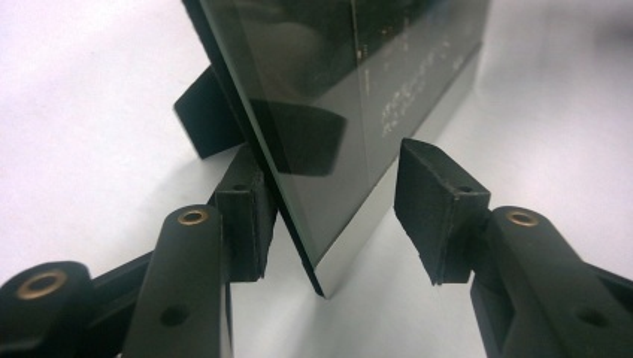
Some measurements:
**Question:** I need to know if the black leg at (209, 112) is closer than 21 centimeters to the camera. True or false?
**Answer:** true

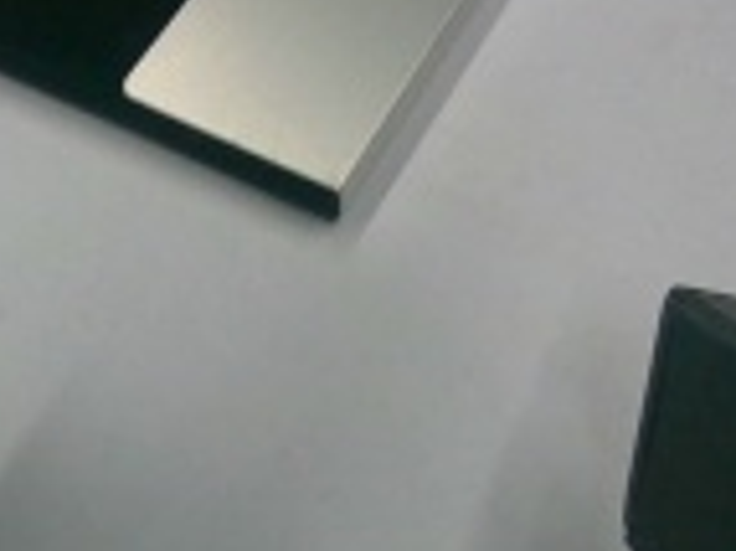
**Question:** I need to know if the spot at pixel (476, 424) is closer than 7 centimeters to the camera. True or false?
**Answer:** false

